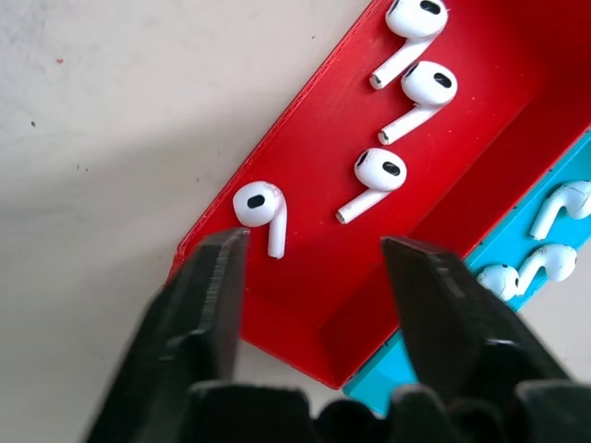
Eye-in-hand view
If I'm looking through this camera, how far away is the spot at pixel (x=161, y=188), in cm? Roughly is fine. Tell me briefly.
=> Approximately 13 cm.
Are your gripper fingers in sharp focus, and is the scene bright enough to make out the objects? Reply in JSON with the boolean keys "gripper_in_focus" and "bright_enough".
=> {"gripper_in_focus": false, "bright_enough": true}
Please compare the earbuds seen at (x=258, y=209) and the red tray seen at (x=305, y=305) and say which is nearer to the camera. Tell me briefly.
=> Looks like the earbuds.
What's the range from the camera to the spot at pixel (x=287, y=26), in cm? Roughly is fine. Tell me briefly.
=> It's 12 cm away.
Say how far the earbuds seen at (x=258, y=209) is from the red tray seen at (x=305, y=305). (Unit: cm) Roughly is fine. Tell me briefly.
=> 5 cm or so.
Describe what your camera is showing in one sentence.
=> A dark gripper is held over a red tray containing four white earbuds, with a blue tray holding more white earbuds beside it on a pale surface.
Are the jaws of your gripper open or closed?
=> My gripper's jaws are open.
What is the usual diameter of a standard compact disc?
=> A standard compact disc is 12 centimetres in diameter.
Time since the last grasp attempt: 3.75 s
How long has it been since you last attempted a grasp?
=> It has been 3.75 seconds since my last grasp attempt.
